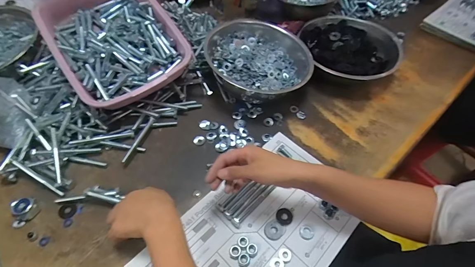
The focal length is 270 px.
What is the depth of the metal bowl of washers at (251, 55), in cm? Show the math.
Edges: (206, 60), (313, 61)
True size ~ 25.9 cm
Size in the image = sqrt((313 - 206)**2 + (61 - 60)**2) = 107 px
Distance from the camera = focal length * true size / size in the image = 270 * 25.9 / 107 = 65.4 cm
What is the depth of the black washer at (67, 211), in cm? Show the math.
Edges: (58, 210), (77, 210)
True size ~ 3.3 cm
Size in the image = 77 - 58 = 19 px
Distance from the camera = focal length * true size / size in the image = 270 * 3.3 / 19 = 46.9 cm
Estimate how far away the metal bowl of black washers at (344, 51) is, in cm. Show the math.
Edges: (297, 36), (402, 57)
True size ~ 28.3 cm
Size in the image = sqrt((402 - 297)**2 + (57 - 36)**2) = 107 px
Distance from the camera = focal length * true size / size in the image = 270 * 28.3 / 107 = 71.4 cm
